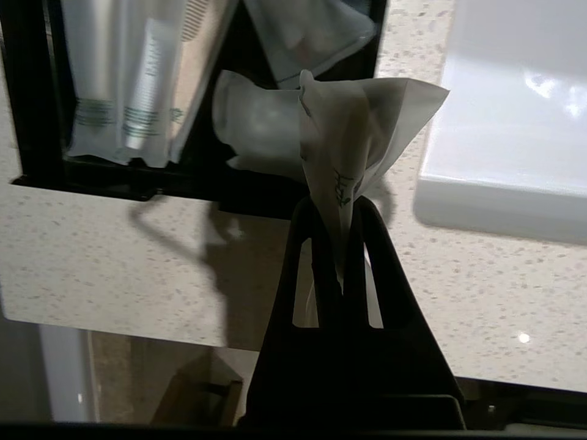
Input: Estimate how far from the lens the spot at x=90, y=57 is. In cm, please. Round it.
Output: About 23 cm
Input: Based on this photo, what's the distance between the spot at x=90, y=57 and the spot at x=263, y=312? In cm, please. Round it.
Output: About 21 cm
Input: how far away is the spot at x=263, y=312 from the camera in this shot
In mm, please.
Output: About 320 mm
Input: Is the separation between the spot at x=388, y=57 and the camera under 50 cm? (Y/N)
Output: Y
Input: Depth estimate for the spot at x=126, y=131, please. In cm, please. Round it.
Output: About 24 cm
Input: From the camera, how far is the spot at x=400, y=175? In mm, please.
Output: About 278 mm
